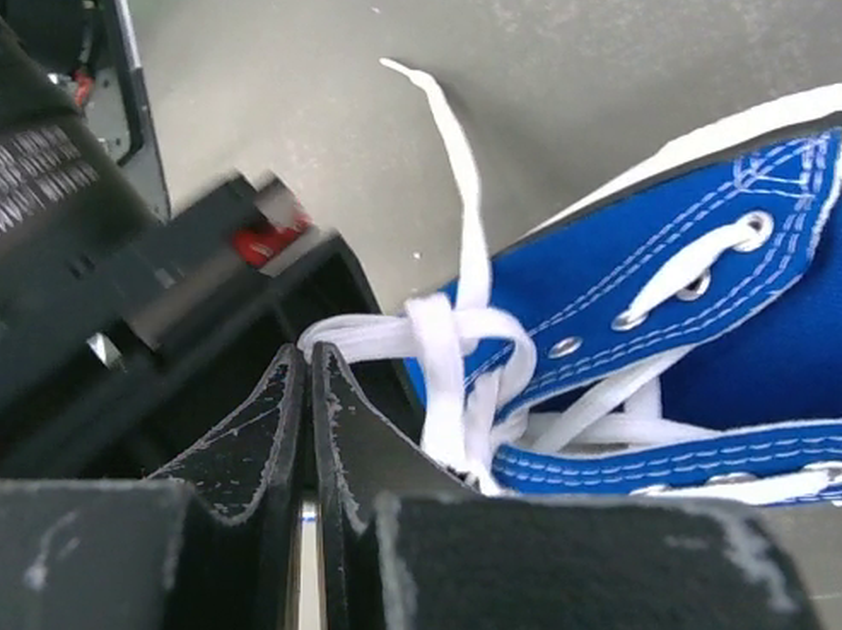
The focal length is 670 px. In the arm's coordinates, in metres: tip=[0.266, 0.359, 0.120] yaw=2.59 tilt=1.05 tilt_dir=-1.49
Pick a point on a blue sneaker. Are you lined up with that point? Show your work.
Blue sneaker: pixel (666, 342)
Where the gripper would land if lowered vertically: (378, 343)
Error right in the image ≈ 0.055 m
Error up in the image ≈ 0.004 m
Image right, in the arm's axes = (cos(yaw), sin(yaw)) = (cos(2.59), sin(2.59)) = (-0.852, 0.524)
Image up, in the arm's axes = (-sin(yaw), cos(yaw)) = (-0.524, -0.852)
Move = error right × image right + error up × image up = 0.055 × (-0.852, 0.524) + 0.004 × (-0.524, -0.852) = (-0.049, 0.025) m
New position = tip + move = (0.266, 0.359) + (-0.049, 0.025) = (0.217, 0.384) m
Length of the move = √((-0.049)² + 0.025²) = 0.055 m
Lined up (within 0.02 m)? 0.055 ≥ 0.02, so no
